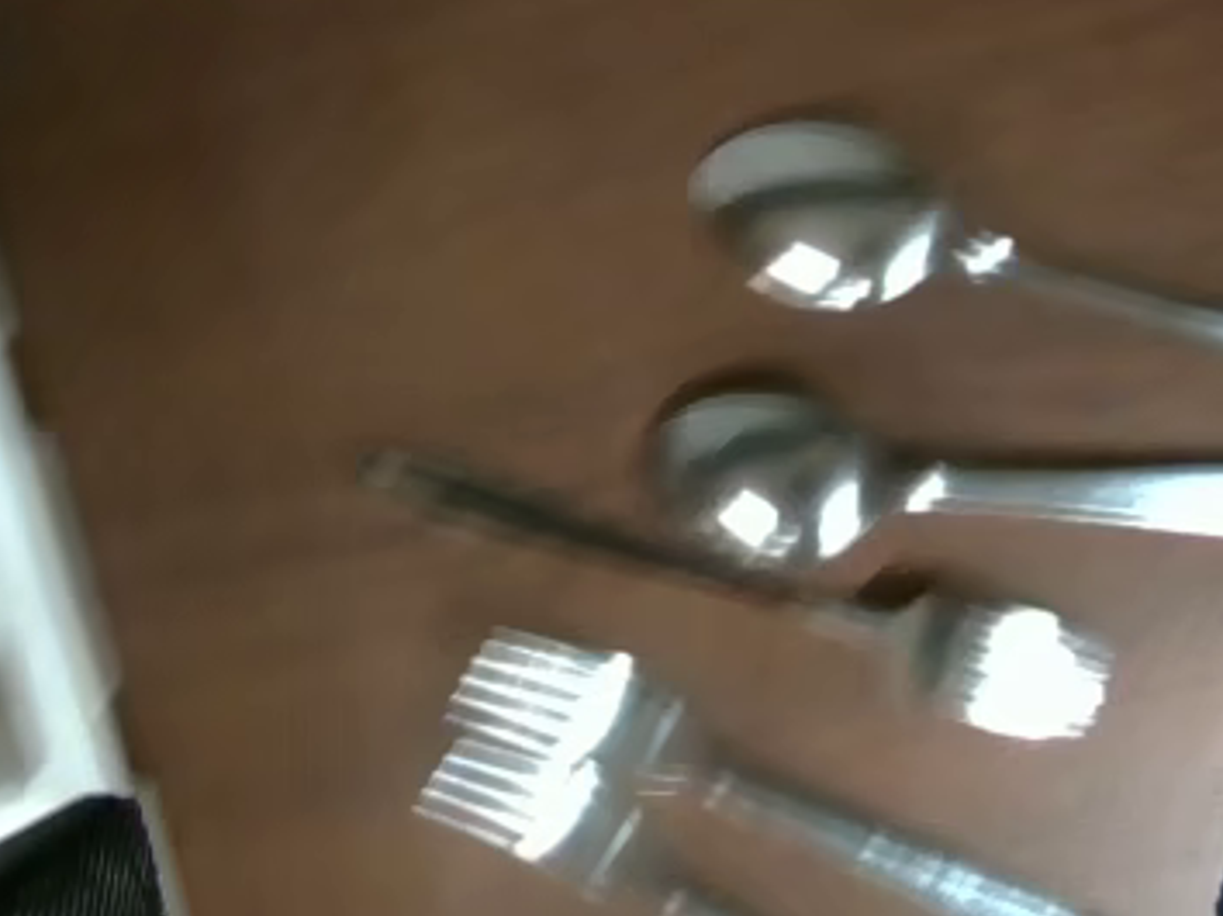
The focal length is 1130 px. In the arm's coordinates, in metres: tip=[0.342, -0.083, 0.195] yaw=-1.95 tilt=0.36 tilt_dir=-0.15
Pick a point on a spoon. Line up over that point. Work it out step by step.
Spoon: at (775, 482)
Where the gripper would land: (748, 516)
Gap right in the image ≈ 0.006 m
Gap up in the image ≈ 0.009 m
Image right, in the arm's axes = (cos(yaw), sin(yaw)) = (cos(-1.95), sin(-1.95)) = (-0.370, -0.929)
Image up, in the arm's axes = (-sin(yaw), cos(yaw)) = (0.929, -0.370)
Move = gap right · image right + gap up · image up = 0.006 · (-0.370, -0.929) + 0.009 · (0.929, -0.370) = (0.006, -0.009) m
Target = tip + move = (0.342, -0.083) + (0.006, -0.009) = (0.348, -0.092) m
Distance to move = √(0.006² + (-0.009)²) = 0.011 m
Lined up to begin with (within 0.02 m)? 0.011 < 0.02, so yes
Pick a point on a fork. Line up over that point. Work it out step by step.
Fork: at (554, 699)
Where the gripper would land: (748, 516)
Gap right in the image ≈ -0.053 m
Gap up in the image ≈ -0.051 m
Image right, in the arm's axes = (cos(yaw), sin(yaw)) = (cos(-1.95), sin(-1.95)) = (-0.370, -0.929)
Image up, in the arm's axes = (-sin(yaw), cos(yaw)) = (0.929, -0.370)
Move = gap right · image right + gap up · image up = -0.053 · (-0.370, -0.929) + (-0.051) · (0.929, -0.370) = (-0.028, 0.068) m
Target = tip + move = (0.342, -0.083) + (-0.028, 0.068) = (0.314, -0.015) m
Distance to move = √((-0.028)² + 0.068²) = 0.074 m
Lined up to begin with (within 0.02 m)? 0.074 ≥ 0.02, so no
